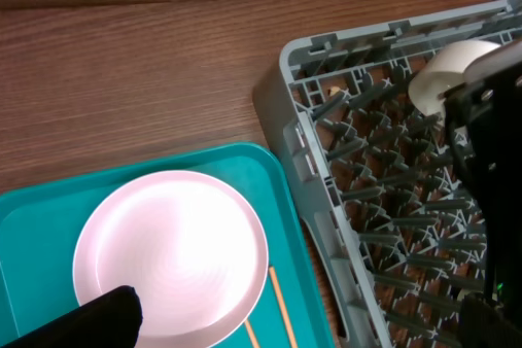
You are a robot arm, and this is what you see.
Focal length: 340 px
### To bring the teal tray located at <26, 227> to the plate located at <172, 242>, should the robot move it toward the left or the right side of the image?
right

### The dish rack located at <389, 214> stays put; if you carried the teal tray located at <26, 227> there, would you move it right or left across the image?
right

